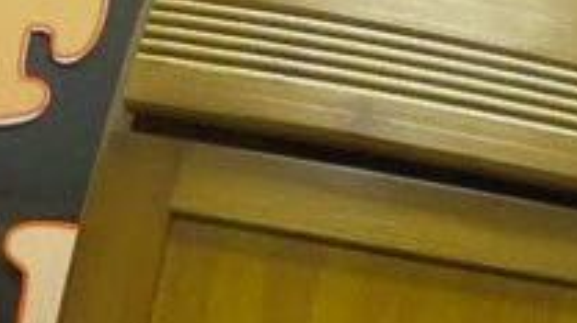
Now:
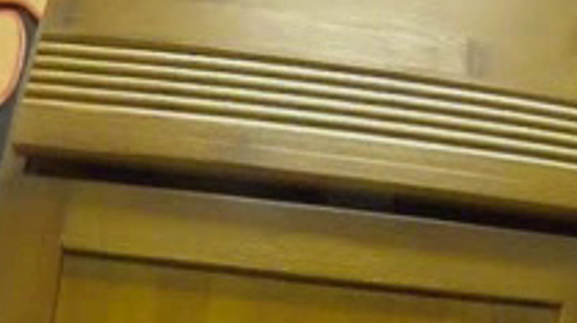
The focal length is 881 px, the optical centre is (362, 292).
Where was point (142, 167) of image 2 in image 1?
[259, 131]
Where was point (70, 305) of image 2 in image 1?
[175, 269]
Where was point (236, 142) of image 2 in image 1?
[358, 112]
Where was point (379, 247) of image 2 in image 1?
[498, 229]
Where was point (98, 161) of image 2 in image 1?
[213, 123]
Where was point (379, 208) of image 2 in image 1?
[497, 189]
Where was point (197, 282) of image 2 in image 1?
[310, 254]
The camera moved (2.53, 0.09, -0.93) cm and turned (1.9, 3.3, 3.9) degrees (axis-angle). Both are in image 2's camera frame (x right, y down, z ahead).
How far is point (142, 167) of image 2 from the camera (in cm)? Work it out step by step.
Same point in image 1: (259, 131)
Lens distortion: too large to triangulate
Depth ≈ 35.3 cm
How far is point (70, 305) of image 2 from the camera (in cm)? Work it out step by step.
Same point in image 1: (175, 269)
Lens distortion: too large to triangulate
Depth ≈ 33.6 cm
